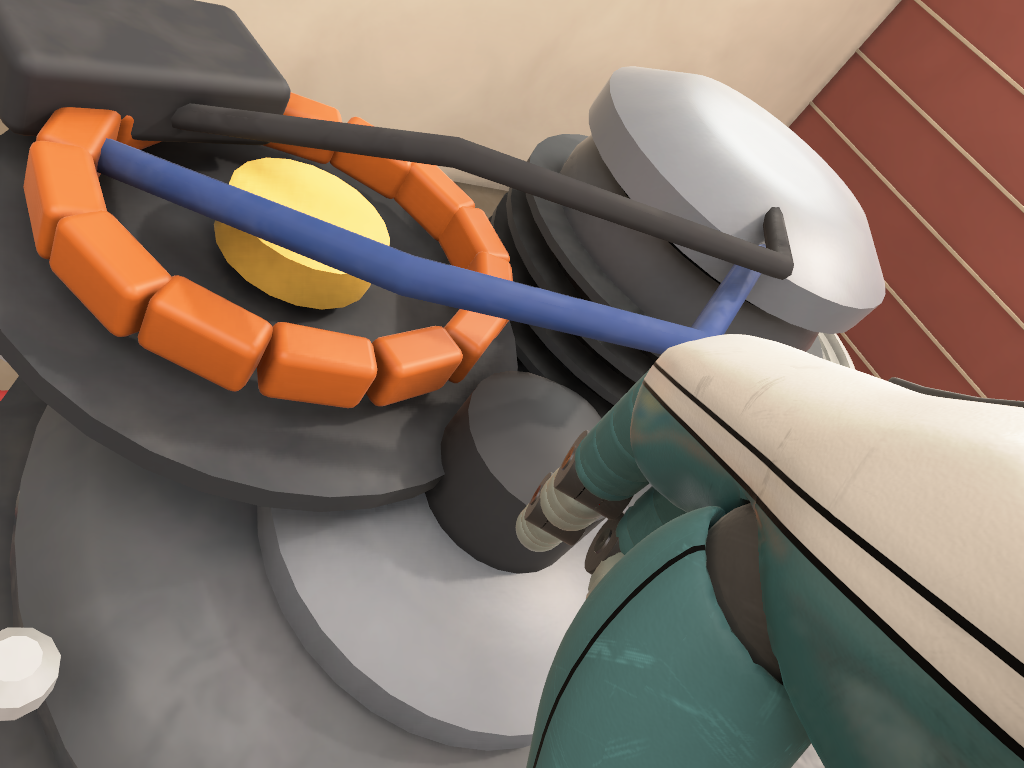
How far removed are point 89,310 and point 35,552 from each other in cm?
14.6

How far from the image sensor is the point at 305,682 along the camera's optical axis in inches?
16.26

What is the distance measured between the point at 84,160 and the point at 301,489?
0.197 metres

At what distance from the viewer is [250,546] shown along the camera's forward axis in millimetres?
443

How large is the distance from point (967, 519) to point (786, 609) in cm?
1.9

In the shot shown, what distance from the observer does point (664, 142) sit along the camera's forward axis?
1.866ft

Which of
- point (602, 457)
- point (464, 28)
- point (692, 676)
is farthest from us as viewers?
point (464, 28)

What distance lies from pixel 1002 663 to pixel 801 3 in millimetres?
2765

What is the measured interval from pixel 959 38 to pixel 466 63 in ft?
5.341

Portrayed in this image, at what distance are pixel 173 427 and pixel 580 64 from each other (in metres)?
2.081

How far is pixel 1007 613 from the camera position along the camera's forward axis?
5.6cm

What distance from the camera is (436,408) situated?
1.568 ft

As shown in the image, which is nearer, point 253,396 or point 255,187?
point 253,396

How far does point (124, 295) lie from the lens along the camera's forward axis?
1.148 feet

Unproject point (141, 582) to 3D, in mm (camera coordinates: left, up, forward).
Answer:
(198, -106, 410)

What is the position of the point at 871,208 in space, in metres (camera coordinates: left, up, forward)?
(-1.255, 0.613, 2.679)

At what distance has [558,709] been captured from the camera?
94 mm

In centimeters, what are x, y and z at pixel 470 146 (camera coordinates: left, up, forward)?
(2.1, 11.9, 38.4)

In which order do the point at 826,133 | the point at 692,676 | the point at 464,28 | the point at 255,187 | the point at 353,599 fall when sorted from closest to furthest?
1. the point at 692,676
2. the point at 353,599
3. the point at 255,187
4. the point at 464,28
5. the point at 826,133

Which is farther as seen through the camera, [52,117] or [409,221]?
[409,221]

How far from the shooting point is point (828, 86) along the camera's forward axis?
278.1 cm

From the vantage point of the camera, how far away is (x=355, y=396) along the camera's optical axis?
0.408 metres

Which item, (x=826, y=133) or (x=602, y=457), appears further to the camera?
(x=826, y=133)
